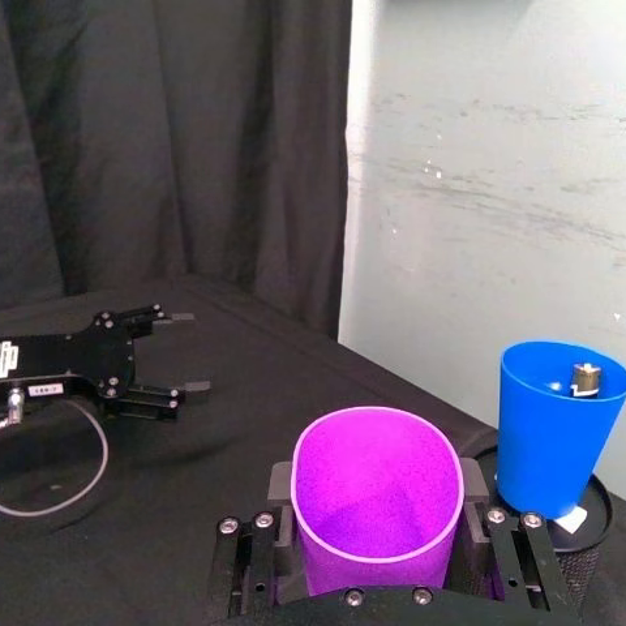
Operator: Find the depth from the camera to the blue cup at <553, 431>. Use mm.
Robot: 243 millimetres
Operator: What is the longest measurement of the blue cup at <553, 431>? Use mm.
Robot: 92 millimetres
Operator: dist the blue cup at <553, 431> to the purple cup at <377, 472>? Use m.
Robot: 0.117 metres
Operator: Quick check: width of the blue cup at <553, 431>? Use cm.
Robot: 5.1 centimetres
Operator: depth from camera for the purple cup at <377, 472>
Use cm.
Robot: 16.7 centimetres
